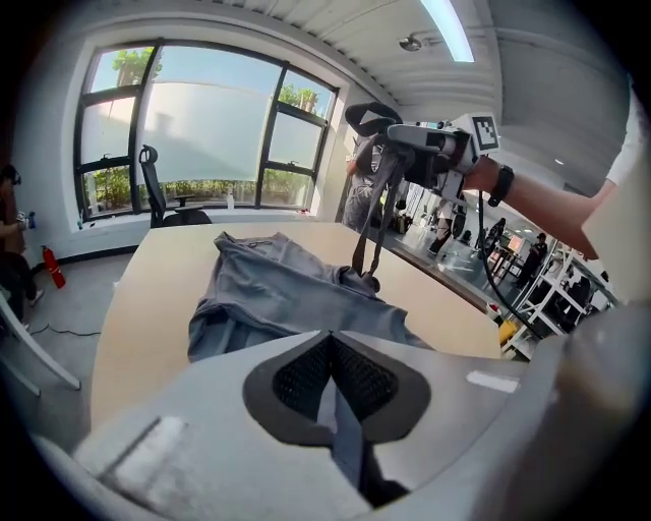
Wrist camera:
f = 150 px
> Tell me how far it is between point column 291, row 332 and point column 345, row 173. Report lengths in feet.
approx 6.9 feet
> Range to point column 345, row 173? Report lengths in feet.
Looks like 6.2 feet.
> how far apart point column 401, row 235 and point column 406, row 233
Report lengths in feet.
About 1.5 feet, straight-line.
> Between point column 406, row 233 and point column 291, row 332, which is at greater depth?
The more distant is point column 406, row 233.
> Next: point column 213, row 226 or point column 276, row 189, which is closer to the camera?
Point column 213, row 226 sits closer.
